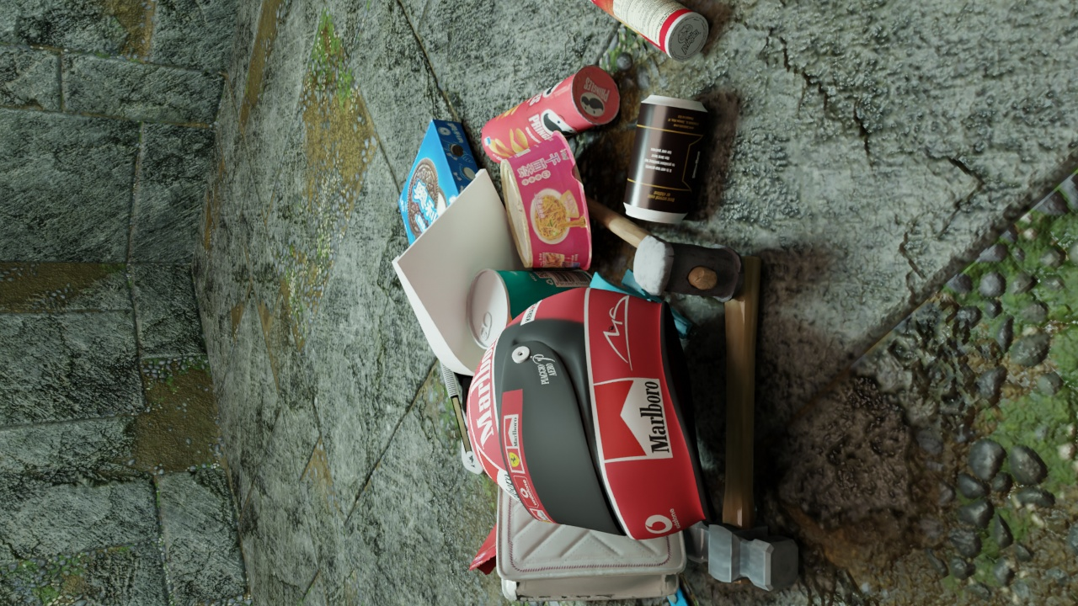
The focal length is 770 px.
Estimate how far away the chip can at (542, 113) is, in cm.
102.9
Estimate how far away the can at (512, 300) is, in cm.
98.9
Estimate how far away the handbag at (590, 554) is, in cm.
84.6
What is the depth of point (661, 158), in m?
0.801
